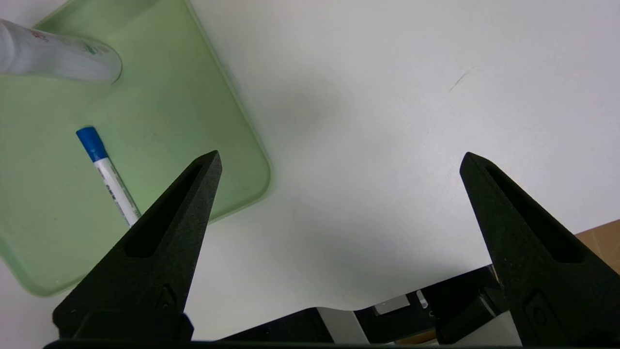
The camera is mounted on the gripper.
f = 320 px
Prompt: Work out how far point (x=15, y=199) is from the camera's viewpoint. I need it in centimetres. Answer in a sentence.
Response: The distance from the camera to point (x=15, y=199) is 39.2 centimetres.

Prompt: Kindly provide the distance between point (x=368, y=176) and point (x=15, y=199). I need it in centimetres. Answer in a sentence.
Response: Between point (x=368, y=176) and point (x=15, y=199), the distance is 43.8 centimetres.

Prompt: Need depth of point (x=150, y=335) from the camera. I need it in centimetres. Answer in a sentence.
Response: The distance from the camera to point (x=150, y=335) is 6.2 centimetres.

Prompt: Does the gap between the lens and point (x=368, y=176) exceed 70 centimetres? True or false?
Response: False.

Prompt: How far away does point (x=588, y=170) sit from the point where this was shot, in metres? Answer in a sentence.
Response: In camera coordinates, point (x=588, y=170) has a depth of 0.297 metres.

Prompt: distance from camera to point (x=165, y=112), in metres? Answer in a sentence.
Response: The range from the camera to point (x=165, y=112) is 0.341 metres.

